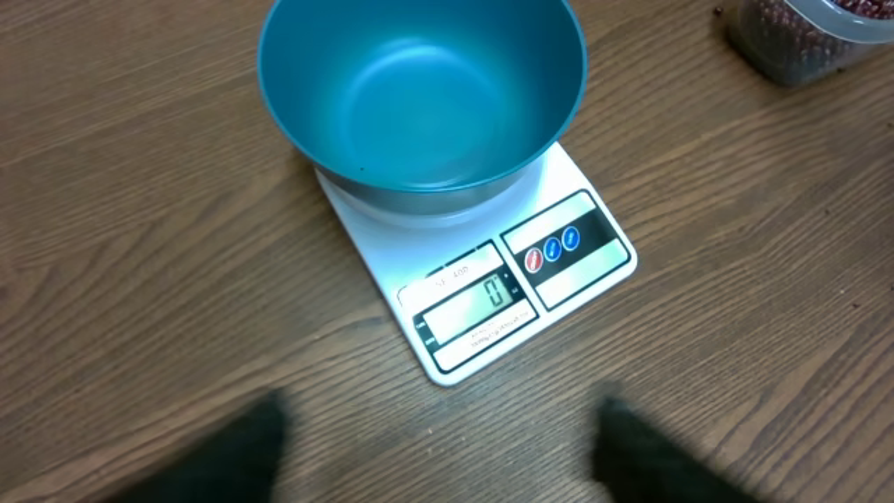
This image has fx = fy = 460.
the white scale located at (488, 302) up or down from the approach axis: down
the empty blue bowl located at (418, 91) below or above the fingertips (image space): above
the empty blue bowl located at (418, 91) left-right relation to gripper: left
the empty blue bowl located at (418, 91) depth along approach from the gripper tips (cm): 23.9
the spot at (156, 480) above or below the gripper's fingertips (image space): below
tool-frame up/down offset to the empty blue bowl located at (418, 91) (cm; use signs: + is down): -3.7
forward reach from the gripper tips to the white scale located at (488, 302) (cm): 15.9
